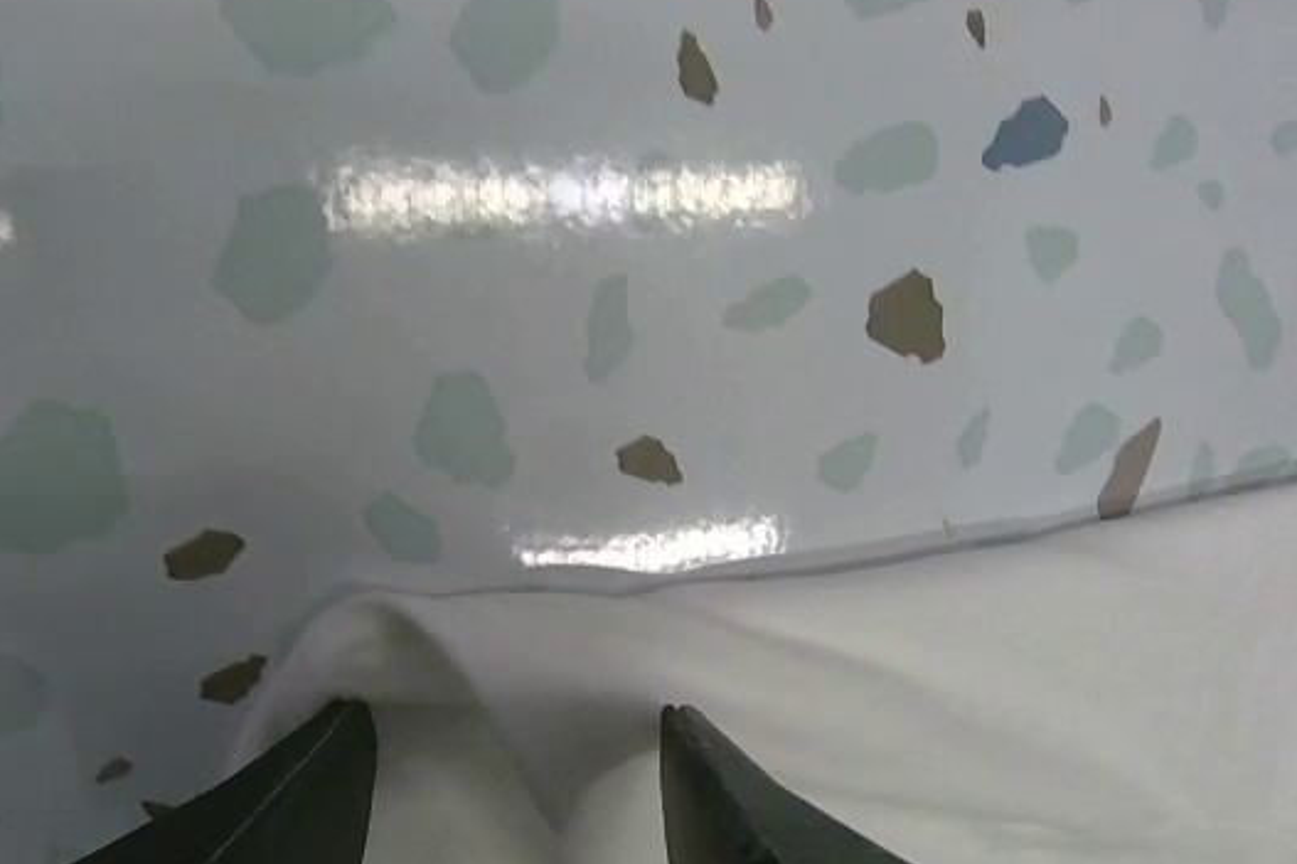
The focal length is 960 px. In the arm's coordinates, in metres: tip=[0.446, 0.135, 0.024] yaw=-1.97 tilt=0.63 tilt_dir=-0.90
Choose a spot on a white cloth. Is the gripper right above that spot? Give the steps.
White cloth: at (1081, 720)
Spot straight below the gripper: (494, 694)
Offset right in the picture ≈ 0.138 m
Offset up in the picture ≈ -0.030 m
Picture right, in the arm's axes = (cos(yaw), sin(yaw)) = (cos(-1.97), sin(-1.97)) = (-0.389, -0.921)
Picture up, in the arm's axes = (-sin(yaw), cos(yaw)) = (0.921, -0.389)
Move = offset right × picture right + offset up × picture up = 0.138 × (-0.389, -0.921) + (-0.030) × (0.921, -0.389) = (-0.081, -0.115) m
New position = tip + move = (0.446, 0.135) + (-0.081, -0.115) = (0.365, 0.020) m
Distance to move = √((-0.081)² + (-0.115)²) = 0.141 m
Lined up (within 0.02 m)? 0.141 ≥ 0.02, so no
